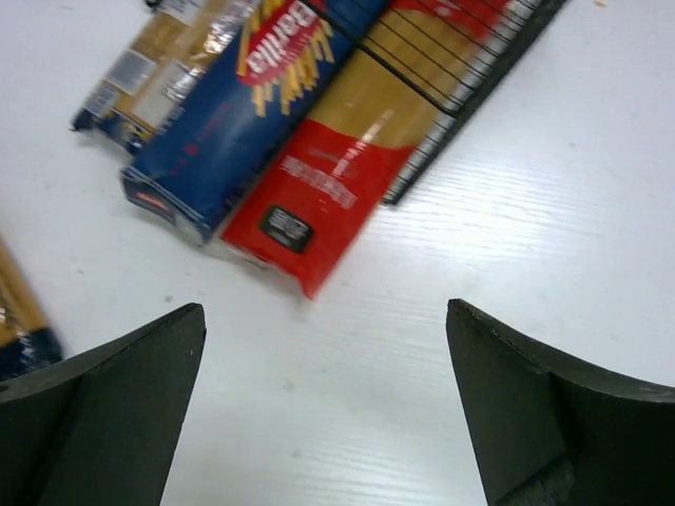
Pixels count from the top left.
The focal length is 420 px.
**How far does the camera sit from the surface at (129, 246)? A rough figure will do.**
31 centimeters

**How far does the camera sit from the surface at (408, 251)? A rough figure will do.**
31 centimeters

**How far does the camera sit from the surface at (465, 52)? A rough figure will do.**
30 centimeters

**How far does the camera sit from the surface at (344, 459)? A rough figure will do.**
29 centimeters

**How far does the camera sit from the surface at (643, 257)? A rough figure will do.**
30 centimeters

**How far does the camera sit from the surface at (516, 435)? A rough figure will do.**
9 centimeters

